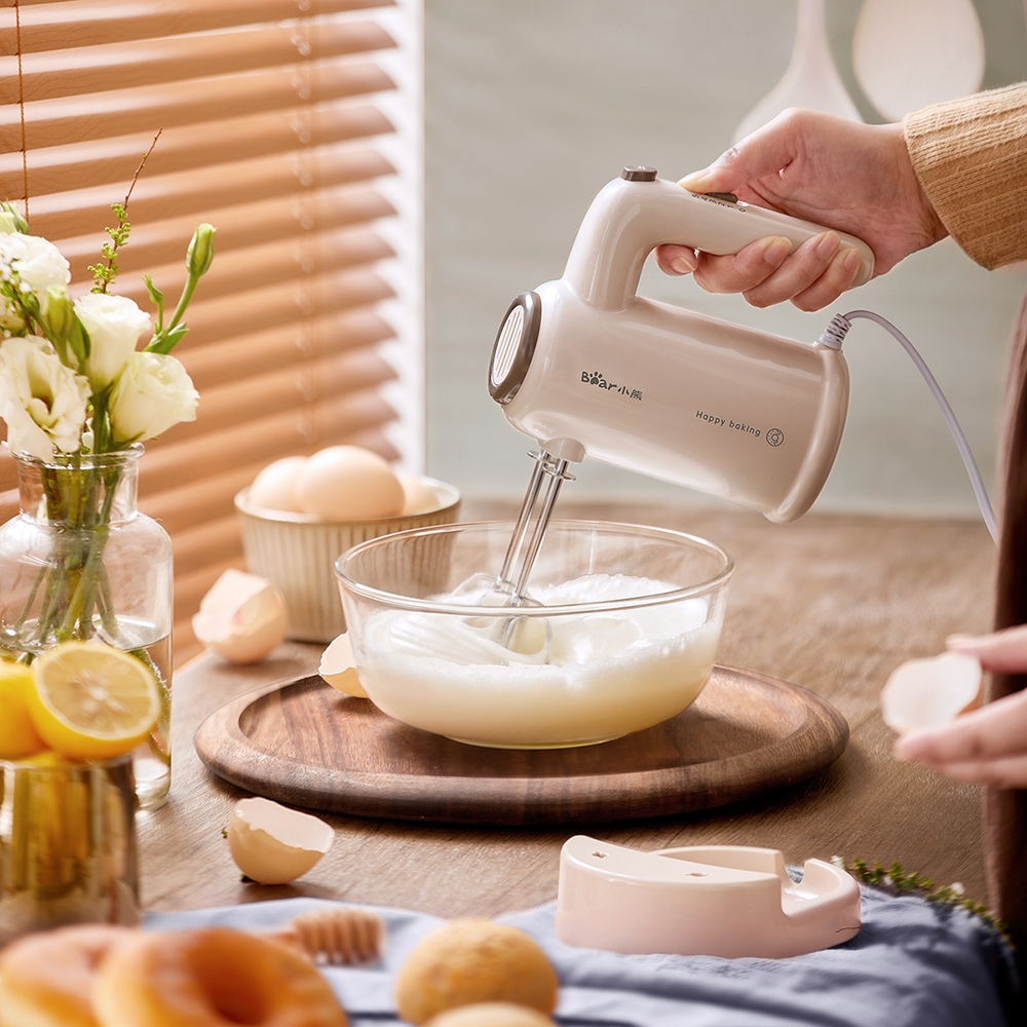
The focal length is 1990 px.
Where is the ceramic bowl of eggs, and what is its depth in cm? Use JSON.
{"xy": [328, 524], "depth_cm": 110.9}
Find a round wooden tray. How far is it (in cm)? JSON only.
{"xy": [519, 785], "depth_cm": 87.1}
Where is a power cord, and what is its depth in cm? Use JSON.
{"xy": [936, 390], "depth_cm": 96.9}
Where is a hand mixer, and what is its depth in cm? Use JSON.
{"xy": [666, 368], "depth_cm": 90.7}
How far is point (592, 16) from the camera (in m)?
1.473
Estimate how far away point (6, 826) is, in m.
0.754
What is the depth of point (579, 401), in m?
0.899
